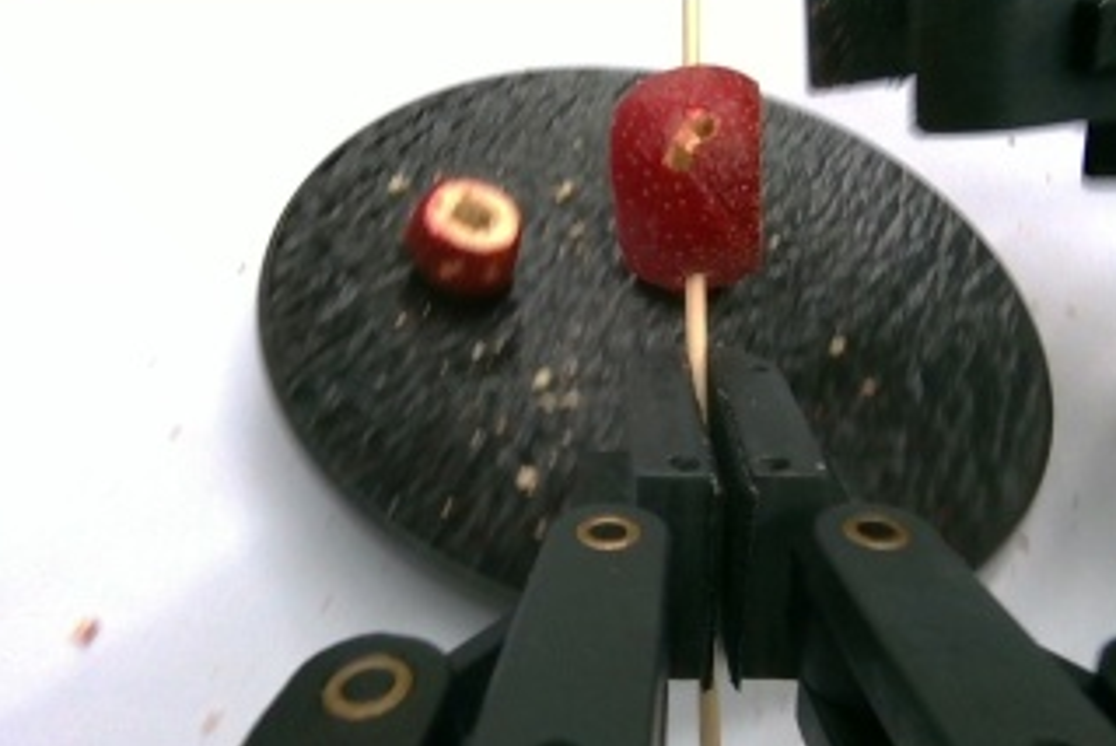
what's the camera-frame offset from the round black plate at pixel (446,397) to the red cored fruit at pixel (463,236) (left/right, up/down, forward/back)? Right 0.2 centimeters, up 4.0 centimeters, forward 1.2 centimeters
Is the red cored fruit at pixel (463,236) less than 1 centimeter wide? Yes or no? No
